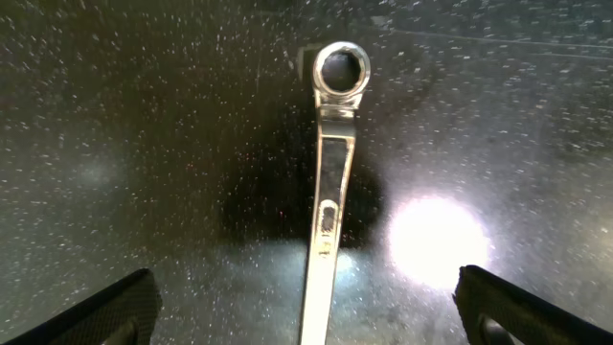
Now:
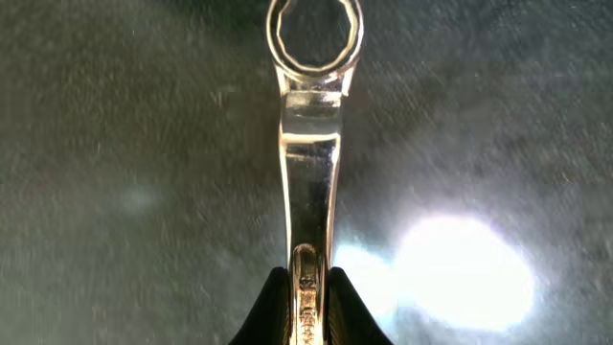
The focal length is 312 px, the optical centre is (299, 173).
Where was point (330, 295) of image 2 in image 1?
on the gripper
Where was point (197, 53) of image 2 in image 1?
out of view
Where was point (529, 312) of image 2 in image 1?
out of view
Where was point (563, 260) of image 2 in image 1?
out of view
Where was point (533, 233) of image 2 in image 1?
out of view
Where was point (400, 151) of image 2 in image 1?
[600, 168]
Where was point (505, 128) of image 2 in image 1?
out of view
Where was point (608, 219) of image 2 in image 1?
out of view
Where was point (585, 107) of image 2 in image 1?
out of view
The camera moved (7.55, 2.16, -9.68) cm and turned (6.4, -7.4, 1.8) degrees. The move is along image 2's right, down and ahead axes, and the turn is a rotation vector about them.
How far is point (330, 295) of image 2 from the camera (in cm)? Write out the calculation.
Same point in image 1: it moves with the camera, so can't triangulate
Estimated depth ≈ 7.8 cm
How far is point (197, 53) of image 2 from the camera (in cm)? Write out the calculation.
Same point in image 1: out of view, so can't triangulate
Estimated depth ≈ 23.1 cm
